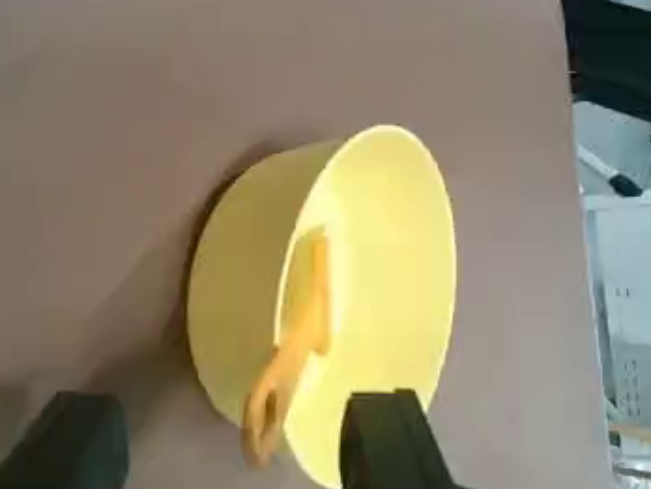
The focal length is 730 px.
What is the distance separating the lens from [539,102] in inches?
20.09

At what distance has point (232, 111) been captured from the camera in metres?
0.24

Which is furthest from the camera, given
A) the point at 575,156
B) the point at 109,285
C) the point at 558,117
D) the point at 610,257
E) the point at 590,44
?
the point at 610,257

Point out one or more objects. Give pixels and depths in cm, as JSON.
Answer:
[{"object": "brush", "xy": [292, 349], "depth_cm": 19.5}, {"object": "yellow bowl", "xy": [363, 276], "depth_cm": 29.4}]

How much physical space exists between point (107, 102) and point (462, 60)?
24.9 centimetres

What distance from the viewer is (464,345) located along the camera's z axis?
433 millimetres

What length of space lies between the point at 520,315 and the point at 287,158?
0.33 metres

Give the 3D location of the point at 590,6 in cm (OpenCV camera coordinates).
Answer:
(31.0, -28.0, 84.6)

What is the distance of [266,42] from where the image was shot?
0.25m

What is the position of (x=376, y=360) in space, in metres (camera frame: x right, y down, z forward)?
(0.020, 0.045, 0.289)

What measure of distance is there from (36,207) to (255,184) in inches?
2.72

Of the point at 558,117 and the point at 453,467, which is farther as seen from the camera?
the point at 558,117

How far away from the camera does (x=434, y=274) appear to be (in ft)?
0.95

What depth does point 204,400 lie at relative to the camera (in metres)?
0.24

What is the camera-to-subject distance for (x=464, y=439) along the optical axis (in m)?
0.45

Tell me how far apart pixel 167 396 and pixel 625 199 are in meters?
2.39

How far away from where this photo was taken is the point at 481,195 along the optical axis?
0.43 metres

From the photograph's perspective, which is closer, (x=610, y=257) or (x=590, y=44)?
(x=590, y=44)
